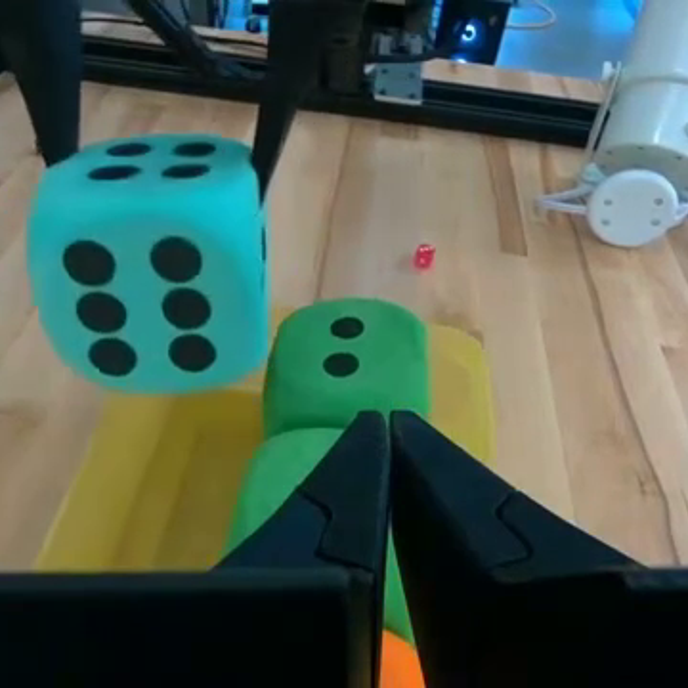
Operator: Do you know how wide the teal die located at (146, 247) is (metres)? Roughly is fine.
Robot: 0.08 metres
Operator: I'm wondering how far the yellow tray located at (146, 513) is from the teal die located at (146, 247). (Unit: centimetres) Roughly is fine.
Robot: 17 centimetres
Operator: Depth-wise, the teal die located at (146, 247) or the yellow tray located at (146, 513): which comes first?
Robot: the teal die
